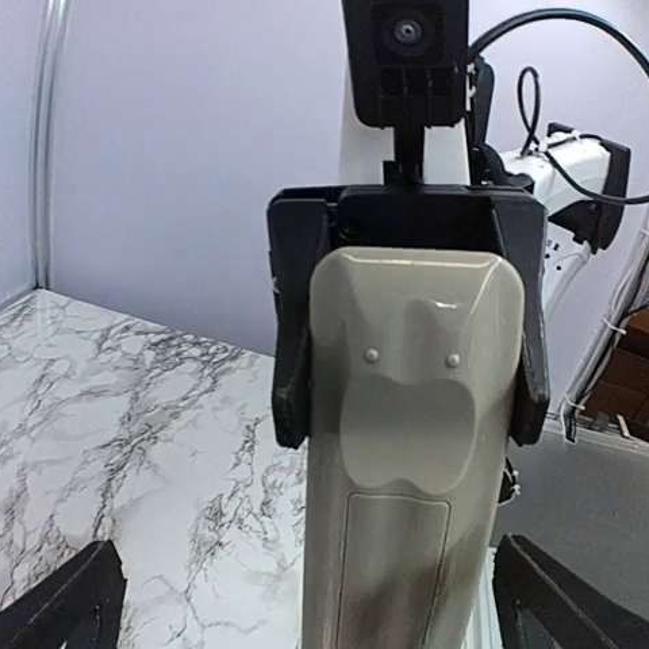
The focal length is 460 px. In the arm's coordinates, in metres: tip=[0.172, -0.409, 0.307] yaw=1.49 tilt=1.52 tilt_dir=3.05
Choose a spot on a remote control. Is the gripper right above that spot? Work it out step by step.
Remote control: at (410, 431)
Going straight down, the gripper lands: below the image
Offset right in the image ≈ 0.020 m
Offset up in the image ≈ 0.024 m
Image right, in the arm's axes = (cos(yaw), sin(yaw)) = (cos(1.49), sin(1.49)) = (0.081, 0.997)
Image up, in the arm's axes = (-sin(yaw), cos(yaw)) = (-0.997, 0.081)
Move = offset right × image right + offset up × image up = 0.020 × (0.081, 0.997) + 0.024 × (-0.997, 0.081) = (-0.022, 0.022) m
Target = tip + move = (0.172, -0.409) + (-0.022, 0.022) = (0.150, -0.387) m
Distance to move = √((-0.022)² + 0.022²) = 0.031 m
Lined up (within 0.02 m)? 0.031 ≥ 0.02, so no
